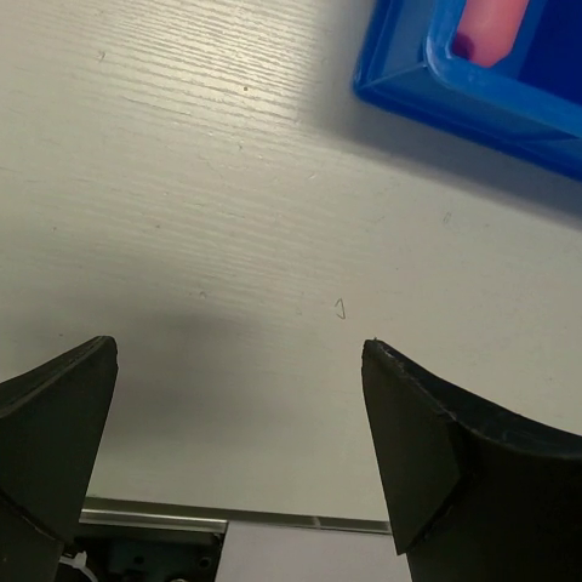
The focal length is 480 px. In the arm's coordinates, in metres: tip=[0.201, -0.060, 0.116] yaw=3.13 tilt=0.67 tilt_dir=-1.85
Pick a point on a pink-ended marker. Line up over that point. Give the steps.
Pink-ended marker: pixel (490, 23)
Spot straight below the gripper: (203, 279)
Gap right in the picture ≈ 0.119 m
Gap up in the picture ≈ 0.115 m
Picture right, in the arm's axes = (cos(yaw), sin(yaw)) = (cos(3.13), sin(3.13)) = (-1.000, 0.012)
Picture up, in the arm's axes = (-sin(yaw), cos(yaw)) = (-0.012, -1.000)
Move = gap right * picture right + gap up * picture up = 0.119 * (-1.000, 0.012) + 0.115 * (-0.012, -1.000) = (-0.120, -0.114) m
New position = tip + move = (0.201, -0.060) + (-0.120, -0.114) = (0.081, -0.174) m
Length of the move = sqrt((-0.120)^2 + (-0.114)^2) = 0.166 m
Lined up to begin with (within 0.02 m)? 0.166 >= 0.02, so no
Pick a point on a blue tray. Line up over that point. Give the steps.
Blue tray: pixel (563, 103)
Spot straight below the gripper: (203, 279)
Gap right in the picture ≈ 0.124 m
Gap up in the picture ≈ 0.078 m
Picture right, in the arm's axes = (cos(yaw), sin(yaw)) = (cos(3.13), sin(3.13)) = (-1.000, 0.012)
Picture up, in the arm's axes = (-sin(yaw), cos(yaw)) = (-0.012, -1.000)
Move = gap right * picture right + gap up * picture up = 0.124 * (-1.000, 0.012) + 0.078 * (-0.012, -1.000) = (-0.125, -0.077) m
New position = tip + move = (0.201, -0.060) + (-0.125, -0.077) = (0.076, -0.137) m
Length of the move = sqrt((-0.125)^2 + (-0.077)^2) = 0.147 m
Lined up to begin with (within 0.02 m)? 0.147 >= 0.02, so no
